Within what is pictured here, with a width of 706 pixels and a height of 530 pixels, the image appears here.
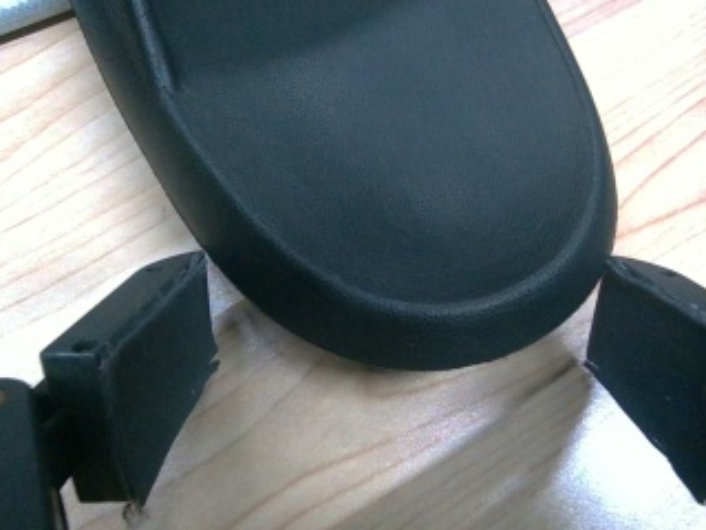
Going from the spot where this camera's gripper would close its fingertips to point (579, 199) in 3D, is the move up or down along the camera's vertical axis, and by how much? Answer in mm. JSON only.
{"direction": "up", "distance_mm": 20}

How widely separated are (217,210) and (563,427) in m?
0.08

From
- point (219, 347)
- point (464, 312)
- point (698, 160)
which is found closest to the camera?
point (464, 312)

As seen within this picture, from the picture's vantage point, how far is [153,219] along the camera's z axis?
0.11 metres

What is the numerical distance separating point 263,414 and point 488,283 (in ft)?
0.17

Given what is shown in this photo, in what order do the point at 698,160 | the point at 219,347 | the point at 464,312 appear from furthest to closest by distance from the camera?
the point at 698,160 > the point at 219,347 > the point at 464,312

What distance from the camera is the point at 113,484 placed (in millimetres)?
65

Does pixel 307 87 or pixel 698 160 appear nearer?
pixel 307 87

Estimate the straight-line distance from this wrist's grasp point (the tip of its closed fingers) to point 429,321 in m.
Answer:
0.04

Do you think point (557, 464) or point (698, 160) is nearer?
point (557, 464)

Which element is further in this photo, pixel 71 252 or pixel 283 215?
pixel 71 252

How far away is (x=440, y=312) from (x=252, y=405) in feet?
0.15

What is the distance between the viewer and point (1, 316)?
103mm

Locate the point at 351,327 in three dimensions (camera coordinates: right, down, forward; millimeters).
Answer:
(0, 10, 80)

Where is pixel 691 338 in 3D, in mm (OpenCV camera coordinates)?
(49, 11, 68)

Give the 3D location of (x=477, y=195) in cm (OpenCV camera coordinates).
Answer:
(2.4, -1.3, 9.2)

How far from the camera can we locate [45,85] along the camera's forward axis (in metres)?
0.13

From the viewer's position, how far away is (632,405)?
0.08 m

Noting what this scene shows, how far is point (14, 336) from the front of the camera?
101 mm

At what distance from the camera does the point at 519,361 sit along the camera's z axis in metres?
0.10

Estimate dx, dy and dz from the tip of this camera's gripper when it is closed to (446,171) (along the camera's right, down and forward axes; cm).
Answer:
(0.8, -2.6, -1.9)

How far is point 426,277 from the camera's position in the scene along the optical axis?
8.3 cm

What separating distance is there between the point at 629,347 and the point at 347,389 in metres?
0.05

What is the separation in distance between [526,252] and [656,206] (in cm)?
5.8

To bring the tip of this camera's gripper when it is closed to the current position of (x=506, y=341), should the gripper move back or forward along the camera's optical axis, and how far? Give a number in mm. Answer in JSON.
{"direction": "back", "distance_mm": 31}

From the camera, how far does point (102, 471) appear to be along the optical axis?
0.06 m

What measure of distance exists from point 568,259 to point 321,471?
2.41 inches
